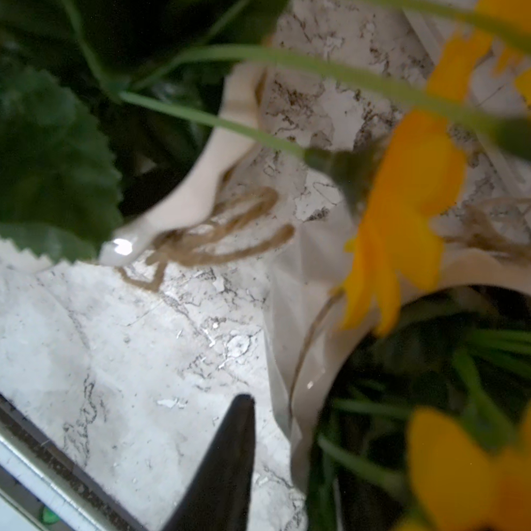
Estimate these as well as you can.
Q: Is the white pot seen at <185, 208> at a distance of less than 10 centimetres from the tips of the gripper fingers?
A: yes
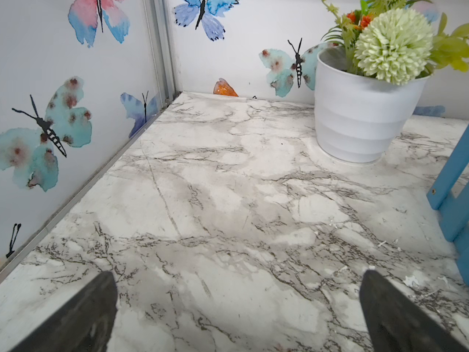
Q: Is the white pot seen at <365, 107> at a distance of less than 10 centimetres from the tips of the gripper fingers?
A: no
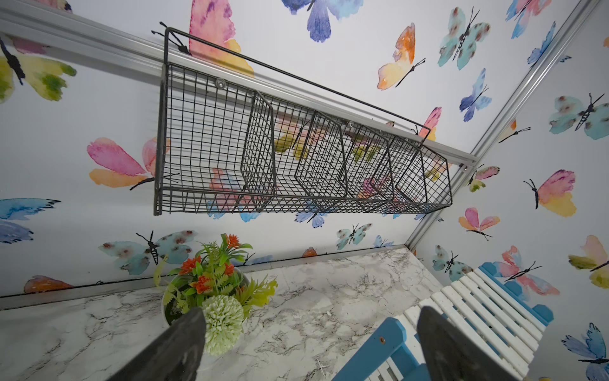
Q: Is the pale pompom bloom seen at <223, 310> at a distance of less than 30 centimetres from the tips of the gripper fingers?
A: yes
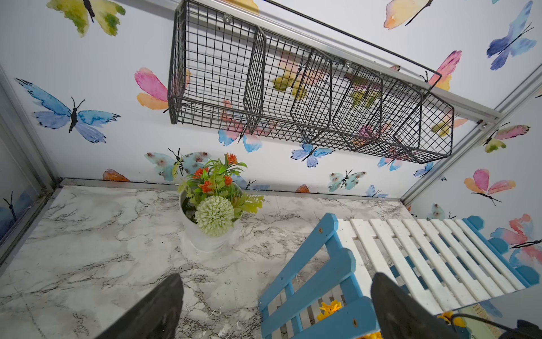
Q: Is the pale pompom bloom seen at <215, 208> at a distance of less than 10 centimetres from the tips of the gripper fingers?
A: no
